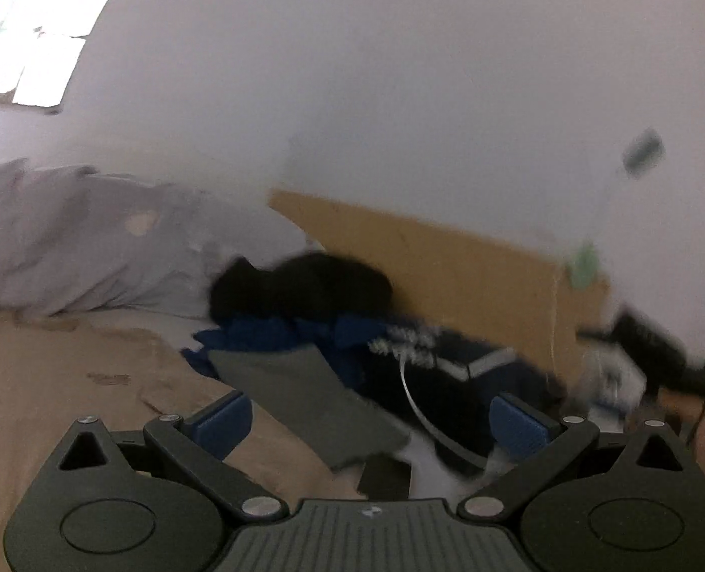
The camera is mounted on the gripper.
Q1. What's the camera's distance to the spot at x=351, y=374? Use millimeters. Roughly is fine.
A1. 752 millimeters or so.

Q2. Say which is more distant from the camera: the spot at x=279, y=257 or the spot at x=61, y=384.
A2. The spot at x=279, y=257 is further.

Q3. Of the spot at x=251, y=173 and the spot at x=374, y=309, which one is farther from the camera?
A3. That's the spot at x=251, y=173.

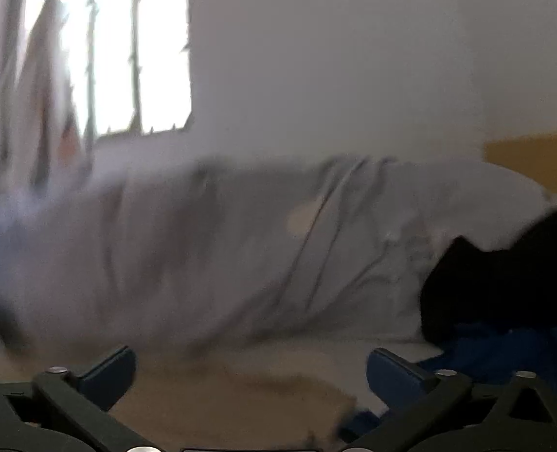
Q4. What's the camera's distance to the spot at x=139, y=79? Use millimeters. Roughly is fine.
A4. 1292 millimeters or so.

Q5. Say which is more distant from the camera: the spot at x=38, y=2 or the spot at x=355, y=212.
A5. The spot at x=38, y=2 is further.

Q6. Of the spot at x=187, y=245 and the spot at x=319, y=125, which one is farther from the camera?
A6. That's the spot at x=319, y=125.

